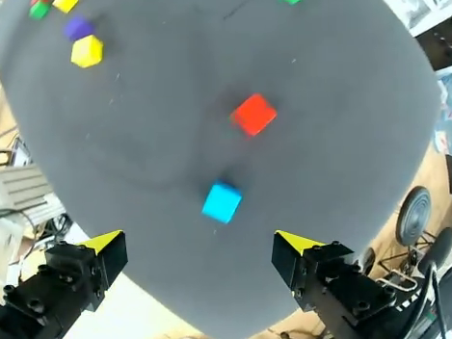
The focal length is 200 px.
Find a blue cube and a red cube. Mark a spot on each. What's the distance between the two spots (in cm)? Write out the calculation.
Blue cube: at (223, 200), depth ≈ 19.6 cm
Red cube: at (254, 114), depth ≈ 18.8 cm
Difference in the image plane ≈ 8.9 cm
Depth difference = 19.6 - 18.8 = 0.8 cm
Total distance = √(difference in the image plane² + depth difference²) = √(8.9² + 0.8²) = 8.9 cm
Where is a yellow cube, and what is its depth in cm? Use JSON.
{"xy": [88, 48], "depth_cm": 19.8}
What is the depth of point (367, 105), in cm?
20.2
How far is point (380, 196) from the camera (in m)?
0.209
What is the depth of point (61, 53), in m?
0.235
